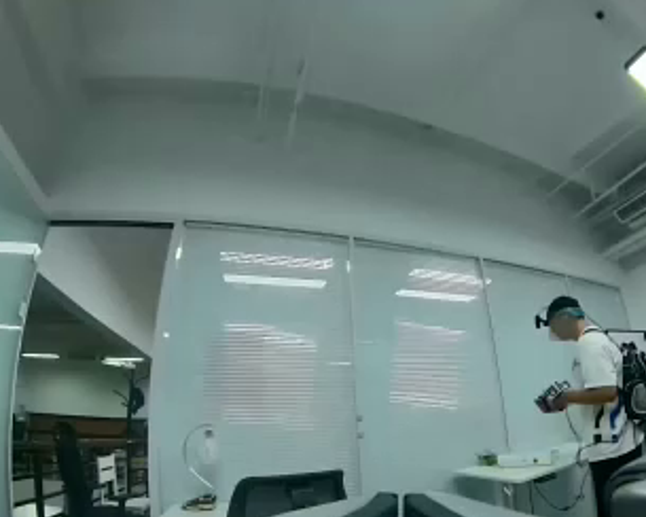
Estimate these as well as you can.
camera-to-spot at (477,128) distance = 2.37 m.
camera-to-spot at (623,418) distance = 1.02 m.
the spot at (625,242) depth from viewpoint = 2.41 m.
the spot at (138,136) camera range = 2.21 m.
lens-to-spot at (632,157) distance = 2.14 m.
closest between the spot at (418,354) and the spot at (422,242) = The spot at (418,354).
